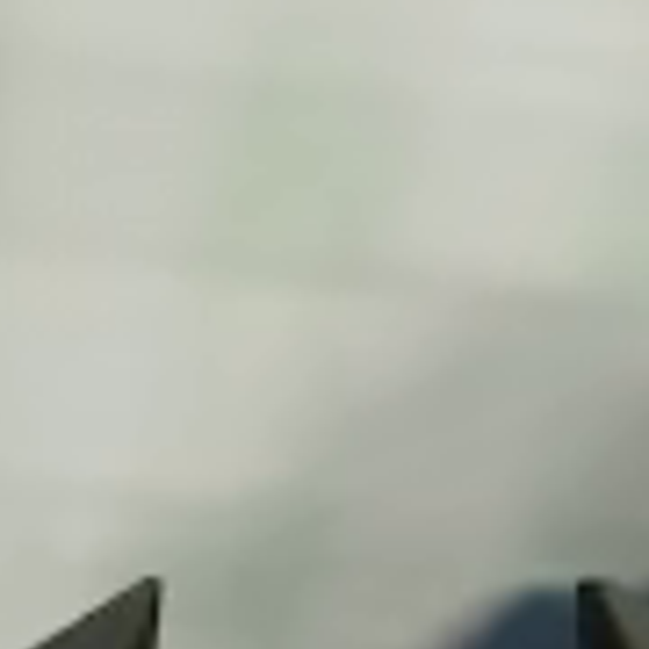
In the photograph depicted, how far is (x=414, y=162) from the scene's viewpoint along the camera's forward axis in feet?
1.08

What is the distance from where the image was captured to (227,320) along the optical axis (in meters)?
0.33

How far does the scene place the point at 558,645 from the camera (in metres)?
0.35

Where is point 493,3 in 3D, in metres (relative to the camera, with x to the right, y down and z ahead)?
(0.033, -0.063, 0.324)

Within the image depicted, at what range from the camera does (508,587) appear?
347 millimetres

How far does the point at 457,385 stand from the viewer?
33.8cm

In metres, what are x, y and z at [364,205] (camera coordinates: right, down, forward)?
(0.008, -0.024, 0.328)

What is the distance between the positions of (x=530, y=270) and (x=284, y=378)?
5.5cm

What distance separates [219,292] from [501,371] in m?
0.06

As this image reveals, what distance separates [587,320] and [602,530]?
45mm

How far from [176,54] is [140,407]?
0.07 metres

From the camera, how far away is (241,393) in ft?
1.08

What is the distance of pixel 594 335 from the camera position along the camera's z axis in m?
0.34

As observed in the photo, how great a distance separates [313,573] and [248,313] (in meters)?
0.06

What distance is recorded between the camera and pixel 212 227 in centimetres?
32.3

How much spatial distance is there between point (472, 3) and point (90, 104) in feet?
0.25

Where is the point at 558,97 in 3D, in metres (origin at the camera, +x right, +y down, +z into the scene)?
(0.047, -0.046, 0.330)

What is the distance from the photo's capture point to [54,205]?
31.7cm
